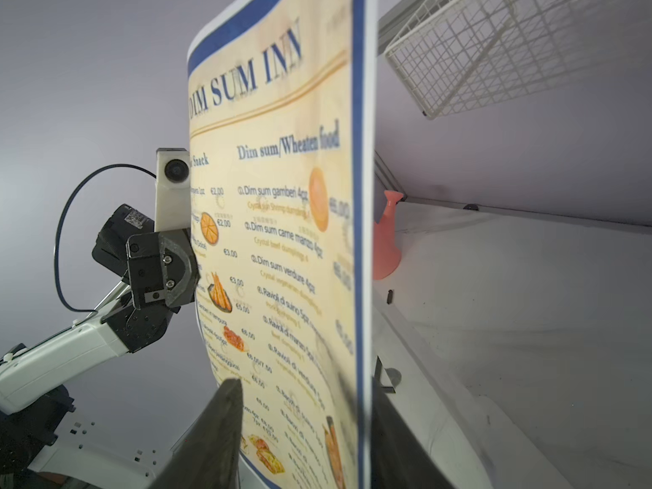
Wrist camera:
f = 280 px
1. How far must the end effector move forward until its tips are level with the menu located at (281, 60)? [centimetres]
3.5 cm
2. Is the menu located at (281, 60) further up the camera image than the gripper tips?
yes
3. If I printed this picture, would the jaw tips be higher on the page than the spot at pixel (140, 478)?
yes
